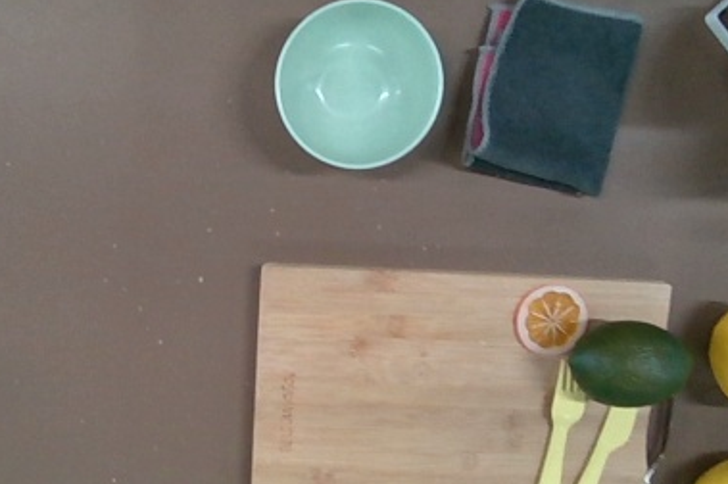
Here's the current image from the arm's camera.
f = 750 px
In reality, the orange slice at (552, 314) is two inches wide.
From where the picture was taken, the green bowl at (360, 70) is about twenty-two inches away.
